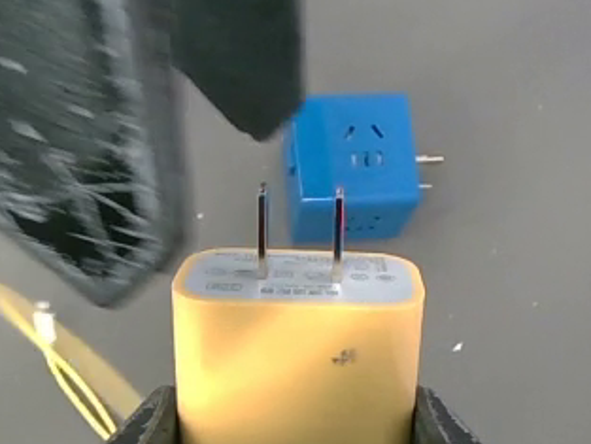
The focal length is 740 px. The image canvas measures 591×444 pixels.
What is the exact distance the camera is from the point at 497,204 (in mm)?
423

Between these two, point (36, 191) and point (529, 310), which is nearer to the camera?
point (36, 191)

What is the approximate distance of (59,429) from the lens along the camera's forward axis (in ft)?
1.184

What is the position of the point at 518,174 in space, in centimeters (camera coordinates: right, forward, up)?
(13.0, 43.1, 2.7)

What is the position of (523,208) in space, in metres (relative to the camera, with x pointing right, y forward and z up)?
(0.131, 0.424, 0.007)

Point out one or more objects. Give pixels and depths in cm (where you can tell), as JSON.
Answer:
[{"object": "plug", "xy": [297, 382], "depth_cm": 11.9}, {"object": "blue socket cube", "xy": [354, 193]}]

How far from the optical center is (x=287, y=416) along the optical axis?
0.121m

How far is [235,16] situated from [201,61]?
0.41 inches

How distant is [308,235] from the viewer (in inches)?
15.34

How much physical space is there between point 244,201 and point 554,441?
0.211 metres

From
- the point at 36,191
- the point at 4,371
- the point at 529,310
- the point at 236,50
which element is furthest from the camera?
the point at 529,310

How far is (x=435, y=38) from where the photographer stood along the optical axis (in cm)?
45.7

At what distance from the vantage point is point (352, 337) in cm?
11.7

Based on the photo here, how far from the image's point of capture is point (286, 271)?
4.97 inches

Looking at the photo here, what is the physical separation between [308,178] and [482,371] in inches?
5.59

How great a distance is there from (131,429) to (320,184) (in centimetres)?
24.6

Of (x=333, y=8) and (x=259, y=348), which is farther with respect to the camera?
(x=333, y=8)

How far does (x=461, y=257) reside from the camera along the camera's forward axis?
1.347 feet
